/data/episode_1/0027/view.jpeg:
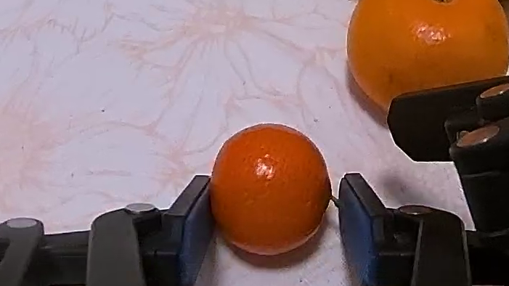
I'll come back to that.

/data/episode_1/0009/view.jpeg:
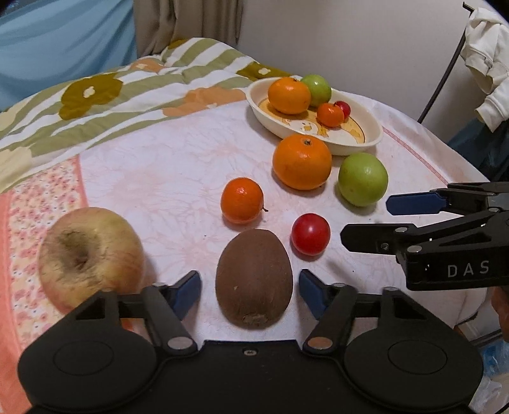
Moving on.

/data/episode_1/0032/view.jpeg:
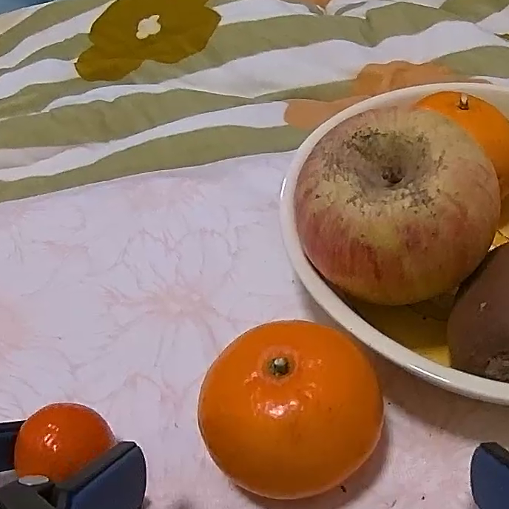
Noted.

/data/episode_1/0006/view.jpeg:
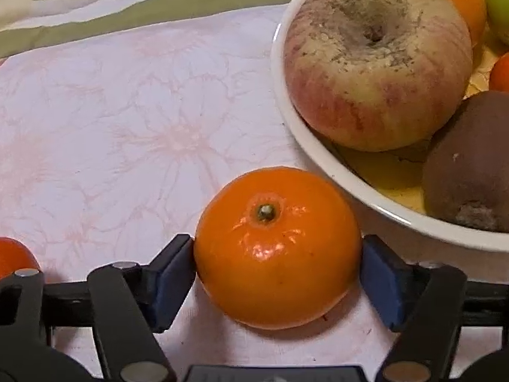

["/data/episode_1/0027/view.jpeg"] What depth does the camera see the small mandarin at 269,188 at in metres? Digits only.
0.134
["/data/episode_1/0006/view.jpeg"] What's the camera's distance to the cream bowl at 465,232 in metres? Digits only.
0.136
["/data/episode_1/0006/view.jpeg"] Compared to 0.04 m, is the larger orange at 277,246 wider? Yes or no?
Yes.
